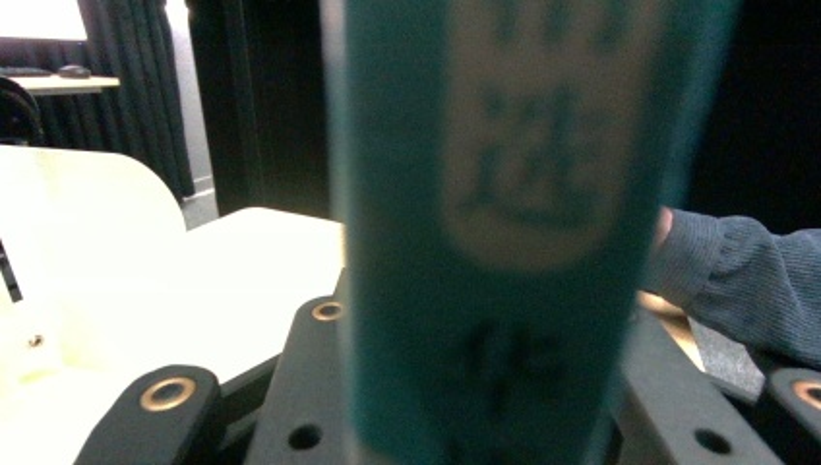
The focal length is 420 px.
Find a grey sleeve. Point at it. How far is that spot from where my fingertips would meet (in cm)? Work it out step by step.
Where the fingertips would meet: at (446, 260), depth ≈ 11.4 cm
Grey sleeve: at (744, 281), depth ≈ 34.2 cm
Ahead = object depth − fingertip depth = 34.2 − 11.4 = 22.8 cm
Right of the fingertips ≈ 26.4 cm
Down from the fingertips ≈ 3.3 cm
Total distance = √(ahead² + right² + down²) = √(22.8² + 26.4² + 3.3²) = 35.0 cm
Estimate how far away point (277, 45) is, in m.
1.304
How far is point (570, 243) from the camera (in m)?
0.039
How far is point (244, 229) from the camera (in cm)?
58.1
